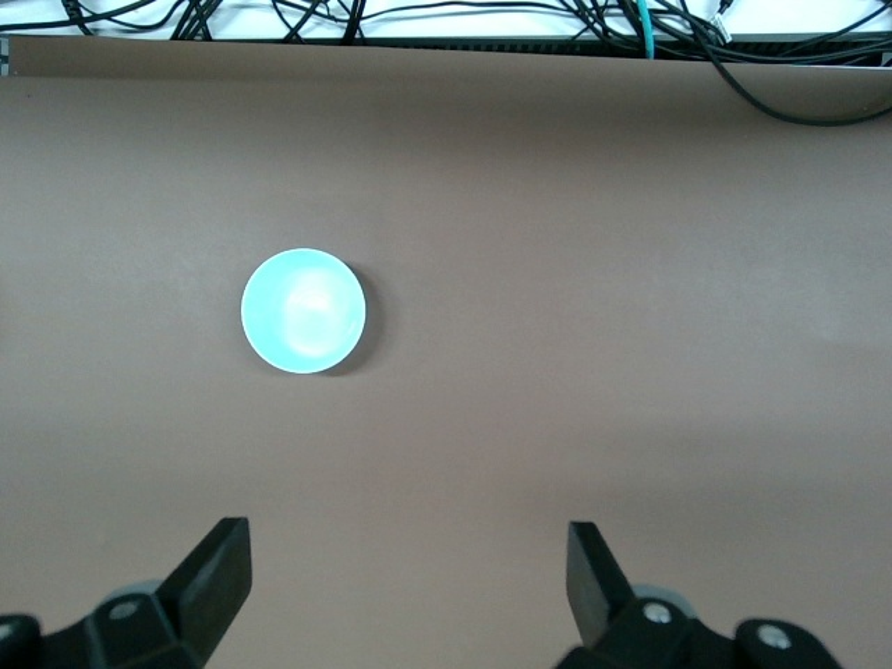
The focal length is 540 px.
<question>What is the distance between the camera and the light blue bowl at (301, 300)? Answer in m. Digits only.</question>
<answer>0.555</answer>
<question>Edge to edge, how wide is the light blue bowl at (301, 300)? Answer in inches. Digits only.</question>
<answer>4.6</answer>
